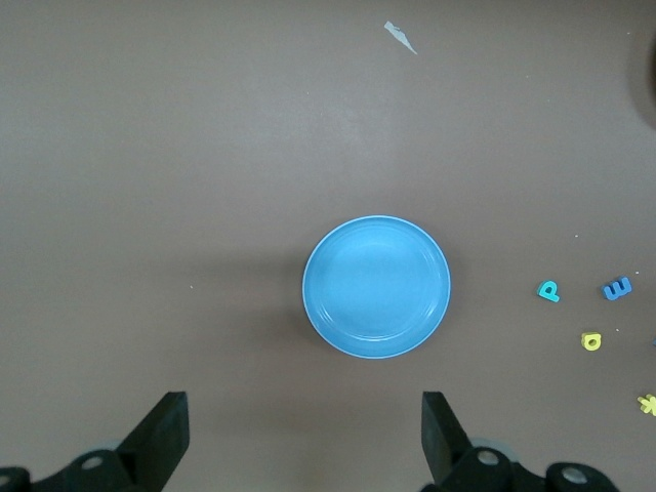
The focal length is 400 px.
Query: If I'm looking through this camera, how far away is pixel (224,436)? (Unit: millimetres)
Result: 582 mm
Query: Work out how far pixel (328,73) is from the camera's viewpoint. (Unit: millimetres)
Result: 505 mm
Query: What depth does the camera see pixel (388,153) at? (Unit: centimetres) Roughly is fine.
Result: 52 cm
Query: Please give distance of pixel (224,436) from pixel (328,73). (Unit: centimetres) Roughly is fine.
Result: 53 cm
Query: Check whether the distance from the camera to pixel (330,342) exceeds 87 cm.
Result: No
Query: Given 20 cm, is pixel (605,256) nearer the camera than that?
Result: No
